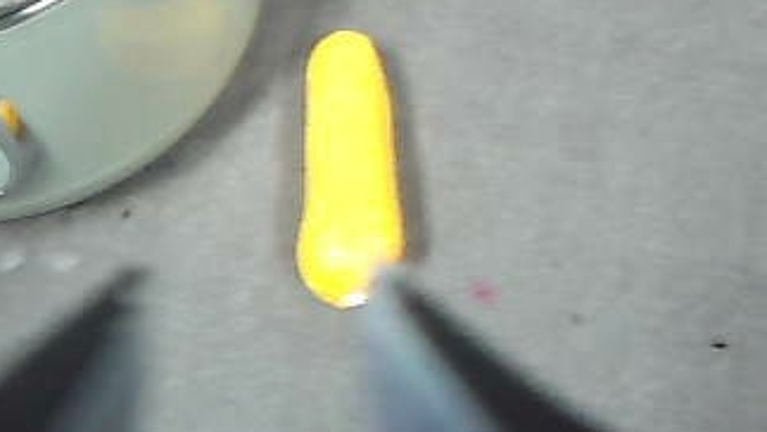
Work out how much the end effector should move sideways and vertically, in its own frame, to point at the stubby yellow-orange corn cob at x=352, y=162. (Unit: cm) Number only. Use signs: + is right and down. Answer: (3.3, 11.6)
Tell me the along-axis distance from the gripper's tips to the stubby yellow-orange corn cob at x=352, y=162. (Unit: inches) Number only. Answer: 11.0
